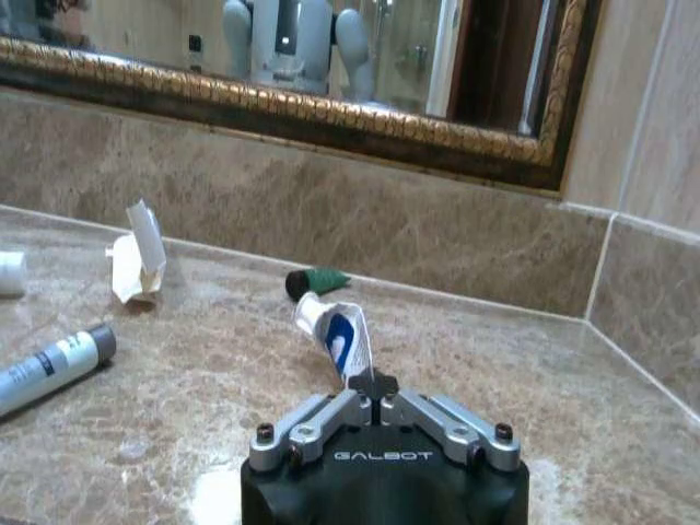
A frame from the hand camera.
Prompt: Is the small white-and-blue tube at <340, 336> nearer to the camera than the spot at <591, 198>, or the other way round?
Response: The small white-and-blue tube at <340, 336>.

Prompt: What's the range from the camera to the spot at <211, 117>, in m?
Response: I'd estimate 0.487 m.

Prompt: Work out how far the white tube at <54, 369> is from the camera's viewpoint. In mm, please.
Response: It's about 232 mm away.

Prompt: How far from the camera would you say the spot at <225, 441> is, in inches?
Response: Estimated at 9.0 in.

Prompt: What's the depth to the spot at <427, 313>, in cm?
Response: Roughly 45.3 cm.

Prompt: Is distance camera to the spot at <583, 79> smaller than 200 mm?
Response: Nope

